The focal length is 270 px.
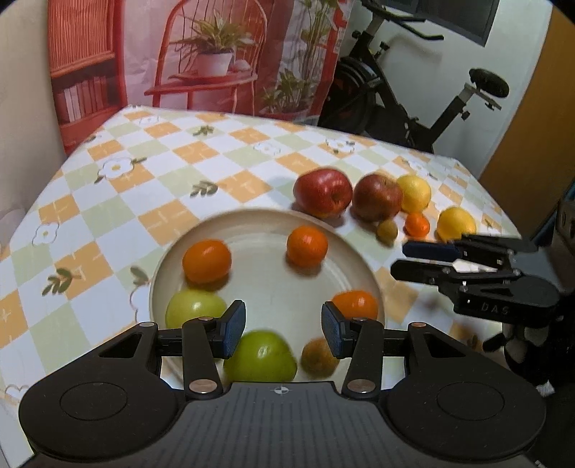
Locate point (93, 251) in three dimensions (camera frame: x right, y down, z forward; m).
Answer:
(-0.194, 0.008, 0.229)

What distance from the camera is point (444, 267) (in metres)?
0.183

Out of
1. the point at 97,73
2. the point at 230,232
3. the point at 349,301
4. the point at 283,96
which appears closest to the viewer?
the point at 349,301

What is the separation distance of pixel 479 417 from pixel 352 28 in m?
1.597

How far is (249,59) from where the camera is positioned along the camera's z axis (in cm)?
82.7

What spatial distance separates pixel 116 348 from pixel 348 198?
28.1cm

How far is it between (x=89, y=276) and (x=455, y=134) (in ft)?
5.446

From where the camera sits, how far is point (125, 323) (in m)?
0.191

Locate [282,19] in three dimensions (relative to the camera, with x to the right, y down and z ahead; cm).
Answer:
(0.2, -85.6, 76.6)

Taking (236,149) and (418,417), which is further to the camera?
(236,149)

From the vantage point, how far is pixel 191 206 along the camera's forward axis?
0.980ft

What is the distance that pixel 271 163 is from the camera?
392mm

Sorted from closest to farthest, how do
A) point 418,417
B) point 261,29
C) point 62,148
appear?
1. point 418,417
2. point 62,148
3. point 261,29

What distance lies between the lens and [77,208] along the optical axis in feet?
0.852

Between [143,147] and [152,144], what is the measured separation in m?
0.016

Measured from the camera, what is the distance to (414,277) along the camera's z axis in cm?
20.0

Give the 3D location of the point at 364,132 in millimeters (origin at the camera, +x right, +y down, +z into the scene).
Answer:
(471, -632, 1390)

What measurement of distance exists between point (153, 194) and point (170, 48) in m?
0.620

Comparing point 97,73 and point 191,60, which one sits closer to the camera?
point 97,73

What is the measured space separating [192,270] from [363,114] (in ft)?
4.547

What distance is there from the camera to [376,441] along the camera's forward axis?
4.0cm

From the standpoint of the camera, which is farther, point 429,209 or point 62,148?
point 62,148

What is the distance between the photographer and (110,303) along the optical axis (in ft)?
0.653
